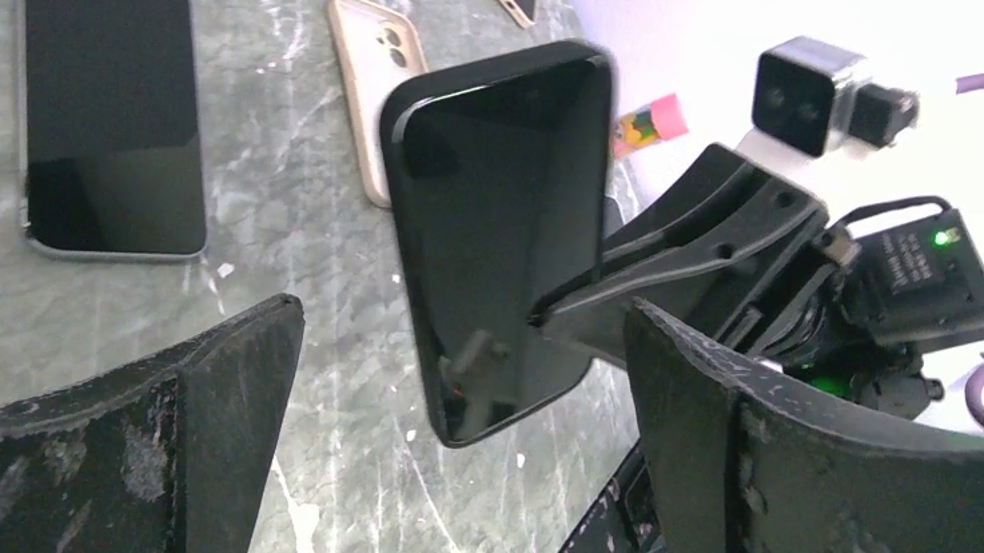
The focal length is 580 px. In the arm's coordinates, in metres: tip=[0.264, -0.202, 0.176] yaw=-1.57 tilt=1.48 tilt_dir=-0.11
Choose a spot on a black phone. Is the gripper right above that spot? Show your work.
Black phone: at (496, 124)
Going straight down, the gripper lands at: (171, 406)
Offset right in the picture ≈ -0.007 m, after correcting for the viewing angle (in raw pixels, the point is right of the landing spot)
Offset up in the picture ≈ 0.046 m
Picture right, in the arm's axes = (cos(yaw), sin(yaw)) = (cos(-1.57), sin(-1.57)) = (0.001, -1.000)
Picture up, in the arm's axes = (-sin(yaw), cos(yaw)) = (1.000, 0.001)
Move = offset right * picture right + offset up * picture up = -0.007 * (0.001, -1.000) + 0.046 * (1.000, 0.001) = (0.046, 0.007) m
Goal = tip + move = (0.264, -0.202) + (0.046, 0.007) = (0.310, -0.195) m
Length of the move = sqrt(0.046^2 + 0.007^2) = 0.047 m
Lined up (within 0.02 m)? 0.047 >= 0.02, so no
